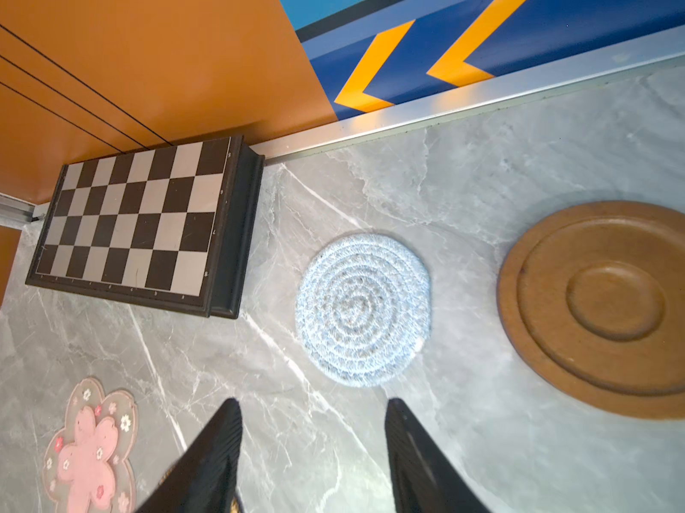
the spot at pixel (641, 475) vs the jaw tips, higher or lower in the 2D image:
Lower.
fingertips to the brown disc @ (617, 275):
7.4 inches.
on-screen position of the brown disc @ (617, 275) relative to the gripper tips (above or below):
Above.
